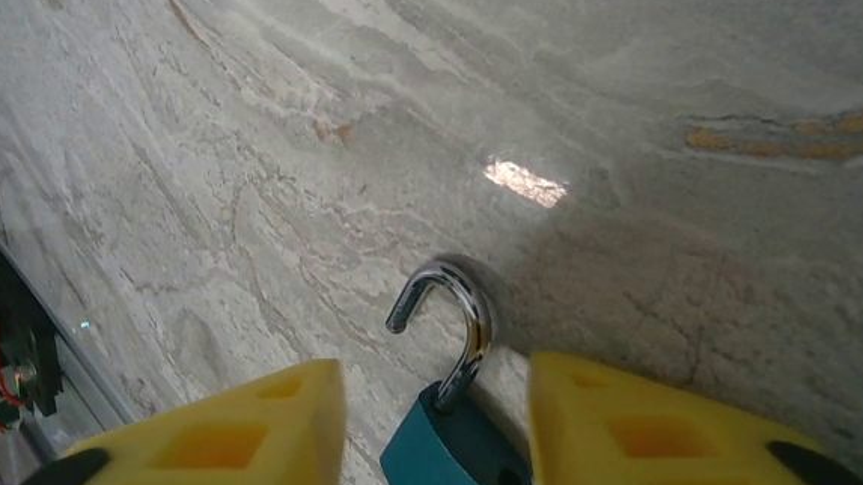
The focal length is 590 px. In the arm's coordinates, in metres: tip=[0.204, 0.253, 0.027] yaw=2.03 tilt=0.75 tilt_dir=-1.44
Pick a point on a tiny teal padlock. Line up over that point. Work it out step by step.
Tiny teal padlock: at (455, 460)
Going straight down, the gripper lands at: (476, 355)
Error right in the picture ~ 0.001 m
Error up in the picture ~ -0.017 m
Picture right, in the arm's axes = (cos(yaw), sin(yaw)) = (cos(2.03), sin(2.03)) = (-0.443, 0.896)
Picture up, in the arm's axes = (-sin(yaw), cos(yaw)) = (-0.896, -0.443)
Move = error right * picture right + error up * picture up = 0.001 * (-0.443, 0.896) + (-0.017) * (-0.896, -0.443) = (0.015, 0.008) m
Goal = tip + move = (0.204, 0.253) + (0.015, 0.008) = (0.219, 0.261) m
Length of the move = sqrt(0.015**2 + 0.008**2) = 0.017 m
Lined up to begin with (within 0.02 m)? 0.017 < 0.02, so yes
